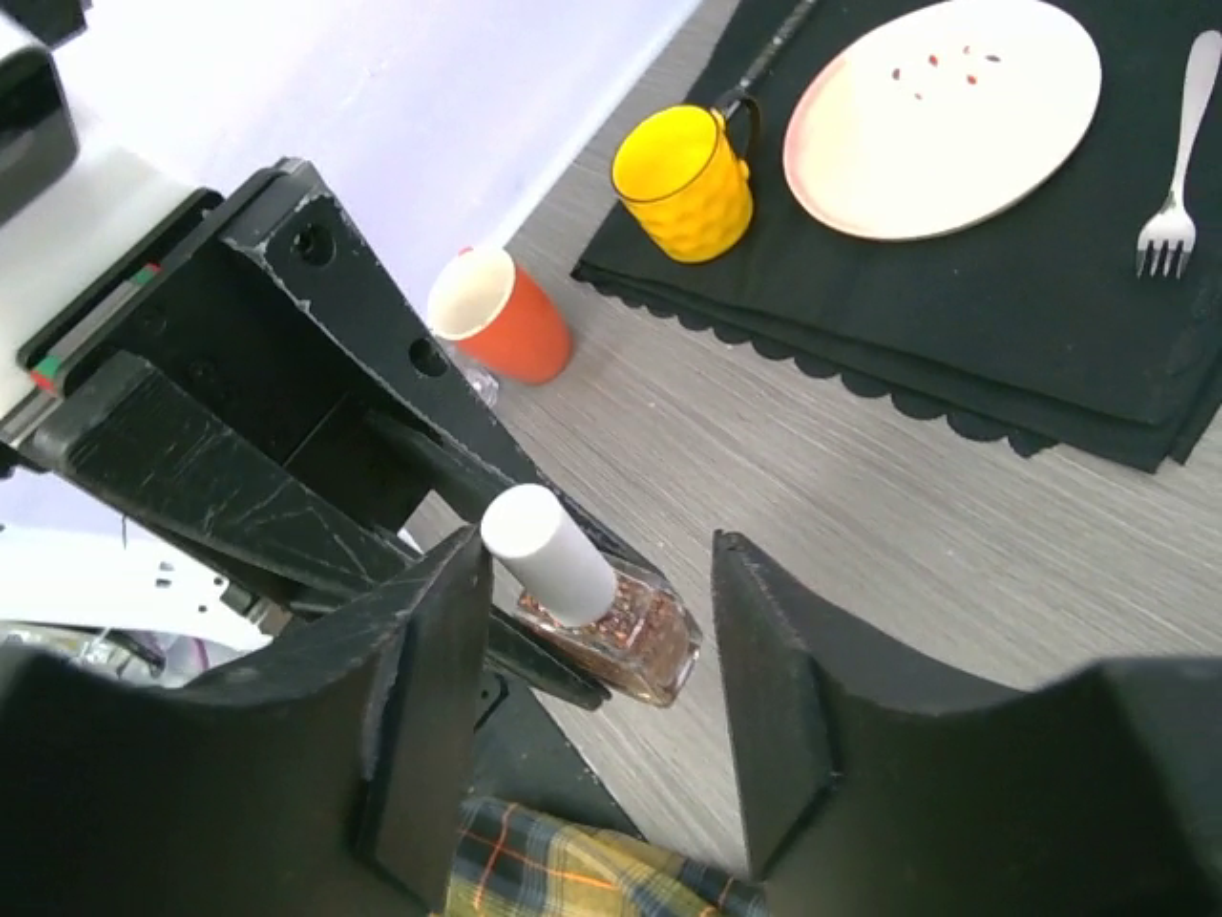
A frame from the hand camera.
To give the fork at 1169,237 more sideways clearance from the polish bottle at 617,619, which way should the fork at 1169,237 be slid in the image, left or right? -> Right.
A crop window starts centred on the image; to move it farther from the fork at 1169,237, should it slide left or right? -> Left.
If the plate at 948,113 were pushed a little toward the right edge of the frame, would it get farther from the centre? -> Yes.
